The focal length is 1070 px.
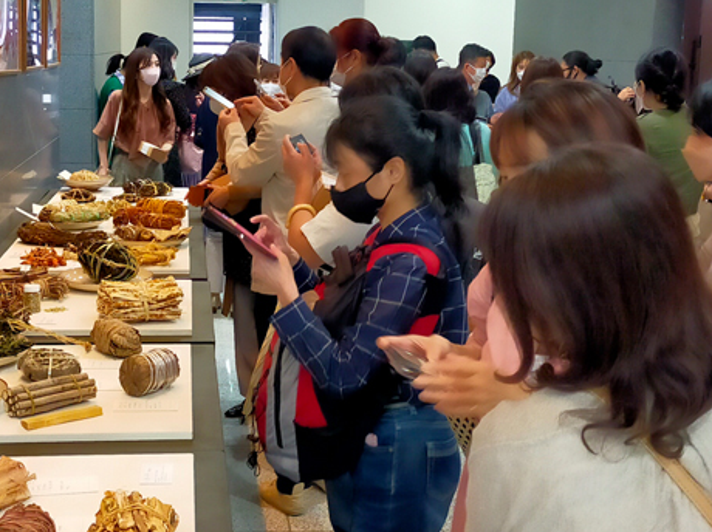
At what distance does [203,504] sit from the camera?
1715mm

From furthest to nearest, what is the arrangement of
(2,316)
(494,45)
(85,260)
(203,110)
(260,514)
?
1. (494,45)
2. (203,110)
3. (260,514)
4. (85,260)
5. (2,316)

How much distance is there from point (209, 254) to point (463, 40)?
12637 mm

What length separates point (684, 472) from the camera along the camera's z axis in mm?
1088

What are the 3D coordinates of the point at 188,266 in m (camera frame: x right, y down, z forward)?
(-0.56, 0.00, 3.63)

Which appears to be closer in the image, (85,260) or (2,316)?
(2,316)

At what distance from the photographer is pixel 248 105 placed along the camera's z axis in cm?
405

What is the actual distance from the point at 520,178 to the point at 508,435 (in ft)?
0.91

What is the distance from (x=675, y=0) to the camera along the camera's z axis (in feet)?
32.2

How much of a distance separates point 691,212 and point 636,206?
11.5 ft

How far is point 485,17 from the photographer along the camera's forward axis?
16.8 metres

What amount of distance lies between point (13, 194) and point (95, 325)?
2.13 meters

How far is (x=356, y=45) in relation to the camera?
4589mm

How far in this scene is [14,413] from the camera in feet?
6.75

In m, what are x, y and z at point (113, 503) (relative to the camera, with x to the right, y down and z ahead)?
(-0.36, 0.35, 1.58)

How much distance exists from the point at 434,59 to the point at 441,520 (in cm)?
381

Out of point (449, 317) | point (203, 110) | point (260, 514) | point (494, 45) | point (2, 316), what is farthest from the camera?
point (494, 45)

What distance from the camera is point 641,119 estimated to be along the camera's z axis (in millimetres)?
4521

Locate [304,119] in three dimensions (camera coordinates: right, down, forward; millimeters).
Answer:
(-172, -487, 3613)

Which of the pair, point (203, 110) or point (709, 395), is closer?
point (709, 395)

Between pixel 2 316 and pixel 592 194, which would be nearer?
pixel 592 194

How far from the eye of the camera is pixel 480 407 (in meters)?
1.46

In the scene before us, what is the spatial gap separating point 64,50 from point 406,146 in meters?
6.28
